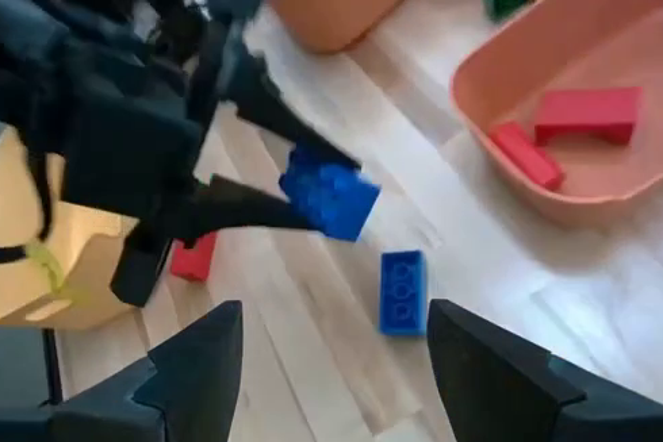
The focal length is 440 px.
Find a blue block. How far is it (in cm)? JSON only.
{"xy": [403, 265], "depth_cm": 34.6}
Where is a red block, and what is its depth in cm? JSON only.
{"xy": [593, 112], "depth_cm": 30.5}
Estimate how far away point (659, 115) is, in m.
0.310
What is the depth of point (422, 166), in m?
0.392
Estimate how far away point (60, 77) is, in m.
0.181
